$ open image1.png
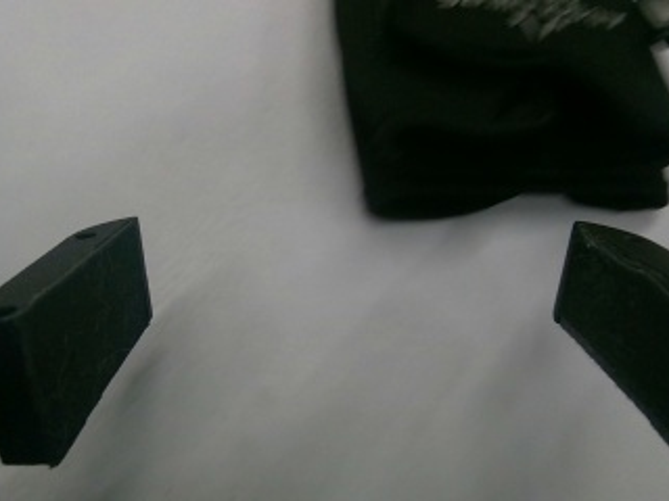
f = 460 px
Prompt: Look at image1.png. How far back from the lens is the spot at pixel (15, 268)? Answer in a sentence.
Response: The spot at pixel (15, 268) lies at roughly 11.1 cm from the camera.

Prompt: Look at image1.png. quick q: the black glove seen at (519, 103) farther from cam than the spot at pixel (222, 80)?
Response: No

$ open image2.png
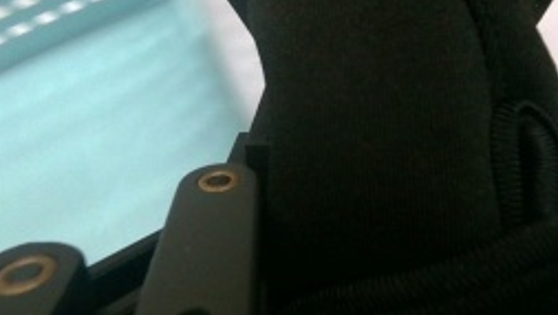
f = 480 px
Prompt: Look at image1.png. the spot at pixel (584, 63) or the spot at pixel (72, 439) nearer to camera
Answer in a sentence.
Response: Measured from the camera, the closer of the spot at pixel (584, 63) and the spot at pixel (72, 439) is the spot at pixel (72, 439).

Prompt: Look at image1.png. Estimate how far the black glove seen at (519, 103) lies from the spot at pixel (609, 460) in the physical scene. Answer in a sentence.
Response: The distance of the spot at pixel (609, 460) from the black glove seen at (519, 103) is about 9.0 cm.

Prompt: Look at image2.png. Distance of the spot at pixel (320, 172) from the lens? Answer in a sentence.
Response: The spot at pixel (320, 172) has a depth from the camera of 7.1 cm.

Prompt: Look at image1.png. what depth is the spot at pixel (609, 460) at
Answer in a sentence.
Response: The spot at pixel (609, 460) has a depth from the camera of 10.7 cm.

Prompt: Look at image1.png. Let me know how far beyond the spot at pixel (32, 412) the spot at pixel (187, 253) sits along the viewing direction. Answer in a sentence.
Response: With the spot at pixel (32, 412) set to zero depth, the spot at pixel (187, 253) sits at 5.8 cm.

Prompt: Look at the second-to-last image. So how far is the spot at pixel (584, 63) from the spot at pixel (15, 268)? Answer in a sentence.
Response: In the real scene, the spot at pixel (584, 63) and the spot at pixel (15, 268) are separated by 15.3 cm, point to point.

